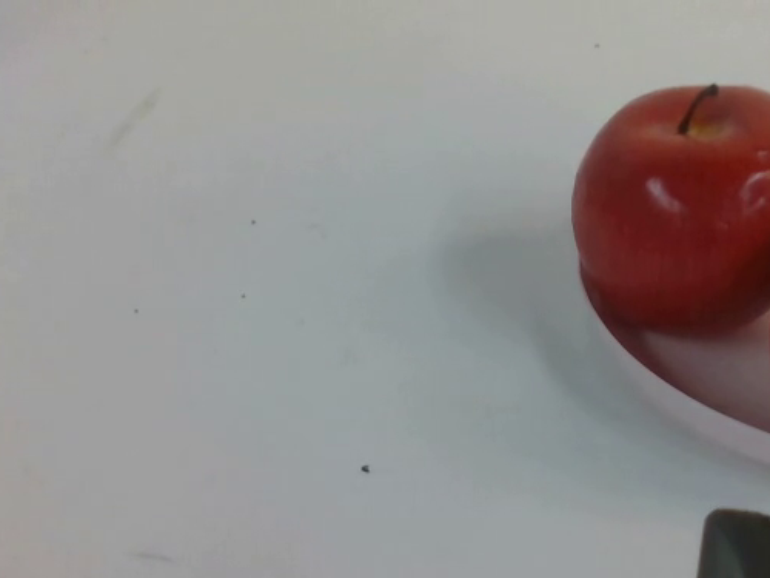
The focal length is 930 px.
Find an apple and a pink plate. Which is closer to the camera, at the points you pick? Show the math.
Apple: at (703, 181), depth ~ 27.9 cm
Pink plate: at (716, 386), depth ~ 30.8 cm
Comparison: 27.9 < 30.8
Answer: apple
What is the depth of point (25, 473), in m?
0.30
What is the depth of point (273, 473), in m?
0.29
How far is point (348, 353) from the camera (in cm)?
33.7
